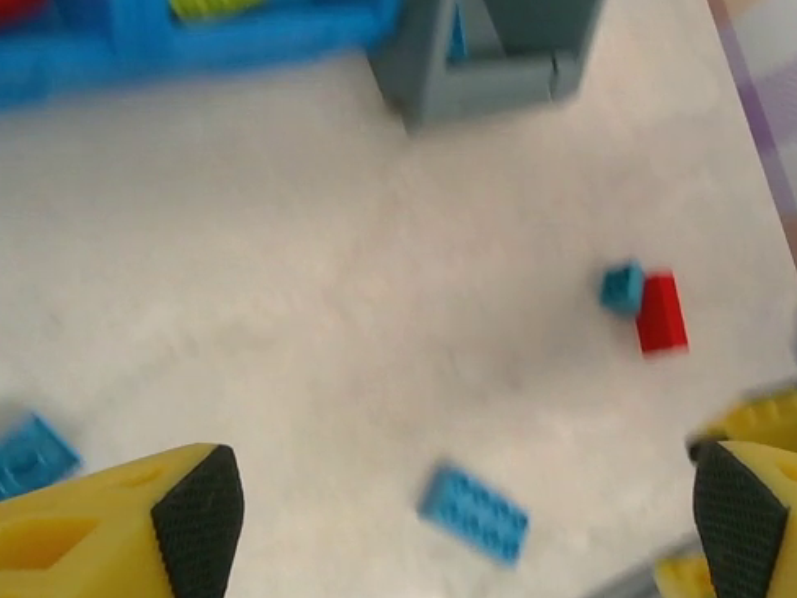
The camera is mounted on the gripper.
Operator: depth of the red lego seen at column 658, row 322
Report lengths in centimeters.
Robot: 50.5 centimeters
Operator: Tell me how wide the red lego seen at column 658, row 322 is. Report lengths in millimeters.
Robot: 33 millimeters
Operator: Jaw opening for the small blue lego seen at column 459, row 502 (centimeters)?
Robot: 3.2 centimeters
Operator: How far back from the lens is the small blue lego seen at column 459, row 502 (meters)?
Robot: 0.367 meters
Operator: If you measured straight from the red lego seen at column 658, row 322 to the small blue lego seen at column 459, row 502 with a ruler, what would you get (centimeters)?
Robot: 22.5 centimeters
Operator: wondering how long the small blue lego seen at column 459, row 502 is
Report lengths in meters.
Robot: 0.067 meters
